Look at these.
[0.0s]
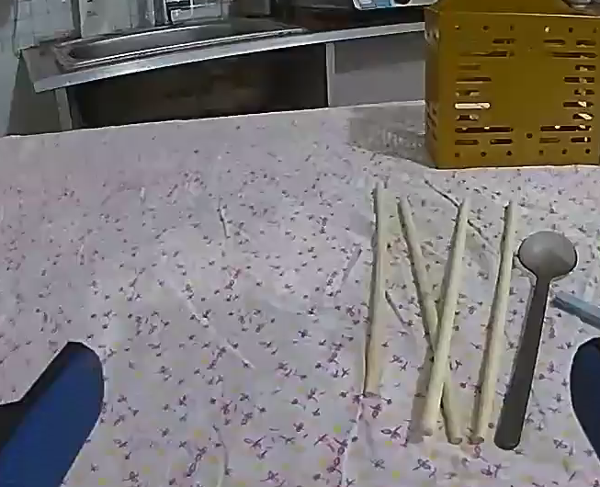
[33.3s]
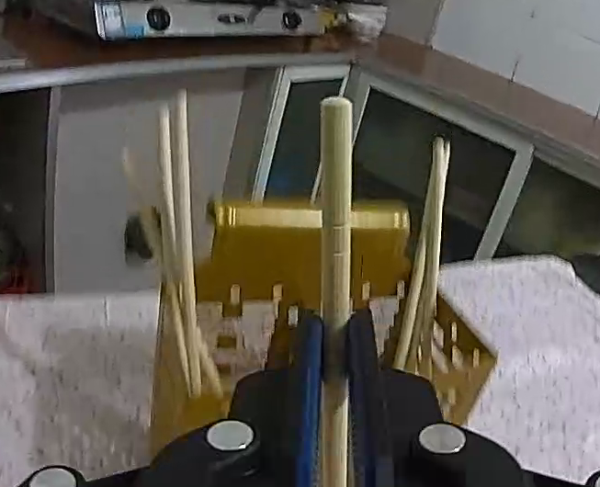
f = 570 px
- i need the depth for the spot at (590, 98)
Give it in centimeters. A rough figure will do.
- 166 cm
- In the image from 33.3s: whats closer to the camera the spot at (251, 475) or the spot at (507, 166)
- The spot at (251, 475)
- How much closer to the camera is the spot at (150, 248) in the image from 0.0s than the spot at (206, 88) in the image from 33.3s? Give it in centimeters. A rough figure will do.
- 87 cm
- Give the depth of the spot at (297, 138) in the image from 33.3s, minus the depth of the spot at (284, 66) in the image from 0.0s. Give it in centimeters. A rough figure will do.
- 26 cm
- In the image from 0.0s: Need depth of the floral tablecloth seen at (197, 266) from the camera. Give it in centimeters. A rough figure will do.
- 34 cm
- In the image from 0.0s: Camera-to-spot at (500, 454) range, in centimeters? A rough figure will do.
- 20 cm
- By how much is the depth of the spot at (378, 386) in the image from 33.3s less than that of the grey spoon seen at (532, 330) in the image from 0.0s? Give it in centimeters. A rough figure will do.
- 16 cm
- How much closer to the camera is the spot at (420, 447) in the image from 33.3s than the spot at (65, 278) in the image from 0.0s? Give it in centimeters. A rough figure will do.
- 25 cm
